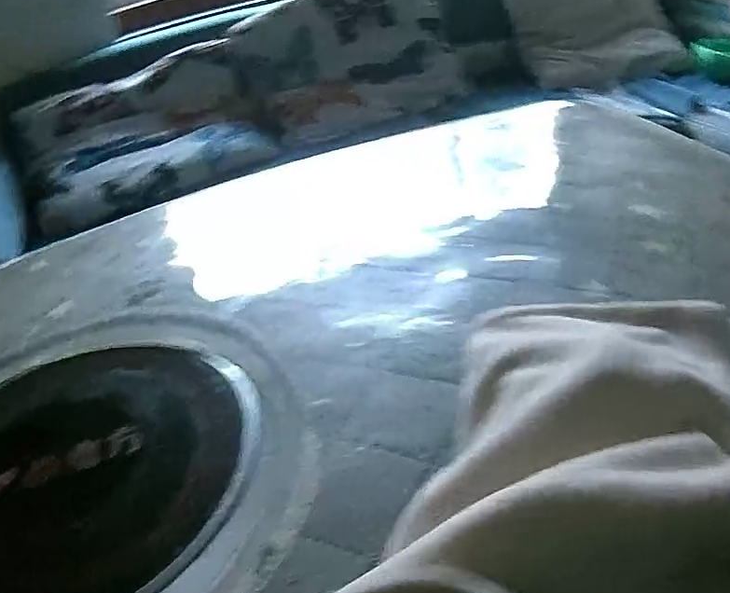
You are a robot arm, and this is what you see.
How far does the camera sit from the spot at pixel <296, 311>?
43.6 cm.
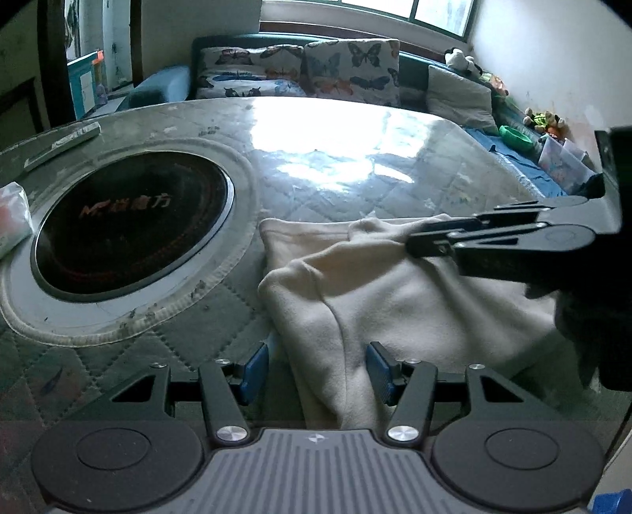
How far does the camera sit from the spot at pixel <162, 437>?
5.2 cm.
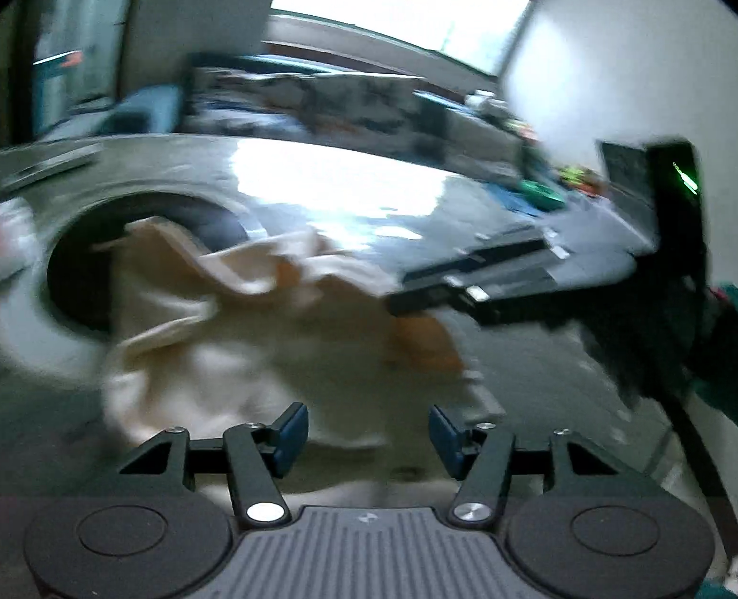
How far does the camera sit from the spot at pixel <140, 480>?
6.0 cm.
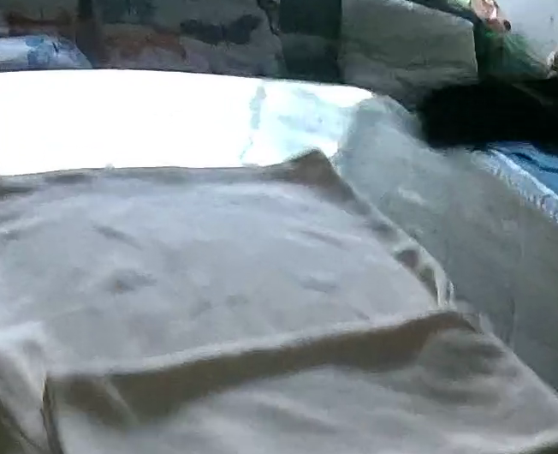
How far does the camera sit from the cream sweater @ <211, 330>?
29.0 cm.
